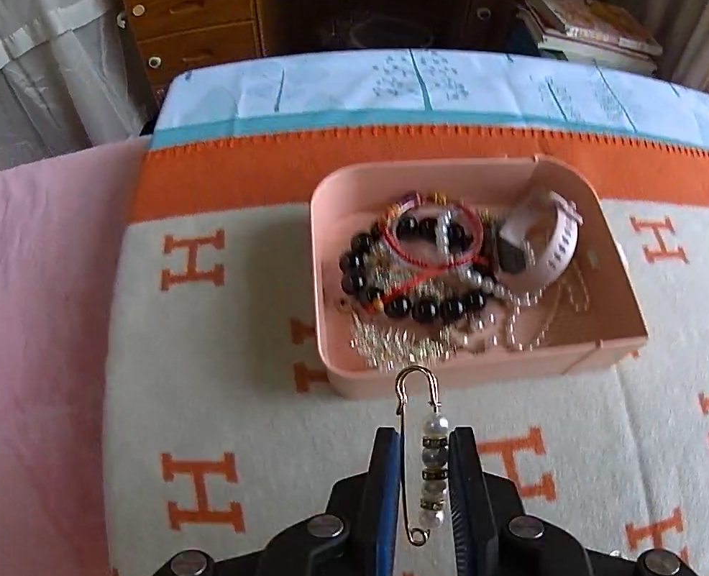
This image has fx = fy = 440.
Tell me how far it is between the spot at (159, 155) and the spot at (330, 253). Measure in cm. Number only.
18
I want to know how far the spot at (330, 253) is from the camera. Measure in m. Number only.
0.27
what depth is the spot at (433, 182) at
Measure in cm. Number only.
27
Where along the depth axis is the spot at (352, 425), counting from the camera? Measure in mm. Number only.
232
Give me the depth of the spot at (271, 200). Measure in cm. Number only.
30
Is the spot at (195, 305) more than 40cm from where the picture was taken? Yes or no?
no
